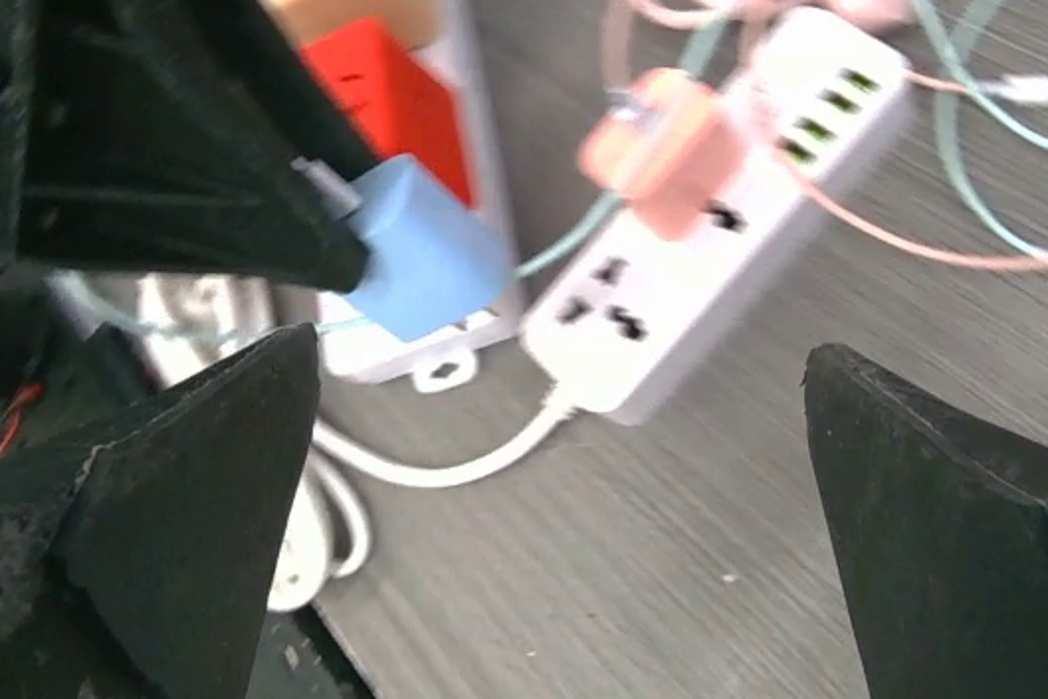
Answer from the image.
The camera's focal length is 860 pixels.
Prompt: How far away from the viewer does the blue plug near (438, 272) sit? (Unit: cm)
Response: Close to 23.1 cm.

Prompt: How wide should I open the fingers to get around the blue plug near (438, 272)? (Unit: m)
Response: Approximately 0.044 m.

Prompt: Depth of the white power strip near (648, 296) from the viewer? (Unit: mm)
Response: 293 mm from the camera.

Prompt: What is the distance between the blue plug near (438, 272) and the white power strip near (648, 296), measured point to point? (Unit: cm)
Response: approx 8.8 cm

